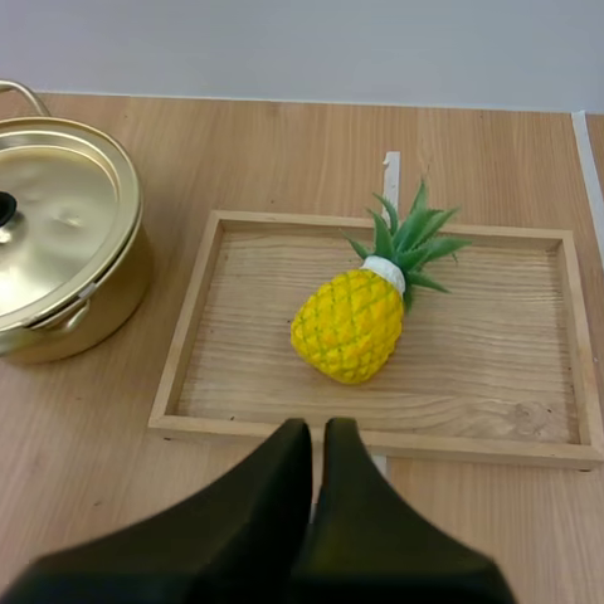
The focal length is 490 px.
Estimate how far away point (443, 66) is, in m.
0.41
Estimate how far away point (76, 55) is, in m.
0.42
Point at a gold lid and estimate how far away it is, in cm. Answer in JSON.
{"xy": [71, 179], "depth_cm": 30.8}
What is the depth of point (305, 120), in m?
0.43
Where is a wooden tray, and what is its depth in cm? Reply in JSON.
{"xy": [487, 380], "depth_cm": 30.9}
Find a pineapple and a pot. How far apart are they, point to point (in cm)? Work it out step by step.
Pineapple: pixel (347, 327), depth ≈ 26.4 cm
Pot: pixel (59, 251), depth ≈ 28.1 cm
Gap in the image plane ≈ 17.3 cm
Depth gap = 28.1 − 26.4 = 1.7 cm
Distance = √(gap in the image plane² + depth gap²) = √(17.3² + 1.7²) = 17.4 cm
